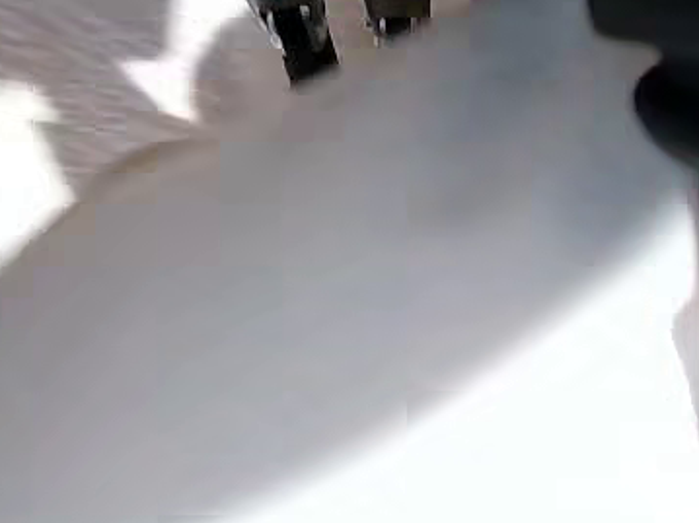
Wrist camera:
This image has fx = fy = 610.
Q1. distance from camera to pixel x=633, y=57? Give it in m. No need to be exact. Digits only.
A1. 0.09

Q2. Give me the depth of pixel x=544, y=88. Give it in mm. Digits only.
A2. 100

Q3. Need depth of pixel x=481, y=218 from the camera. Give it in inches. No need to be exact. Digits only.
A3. 4

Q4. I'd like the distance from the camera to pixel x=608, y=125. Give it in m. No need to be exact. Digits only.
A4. 0.09

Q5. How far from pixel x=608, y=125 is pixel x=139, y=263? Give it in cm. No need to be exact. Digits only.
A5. 8

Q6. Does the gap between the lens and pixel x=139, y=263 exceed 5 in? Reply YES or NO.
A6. NO

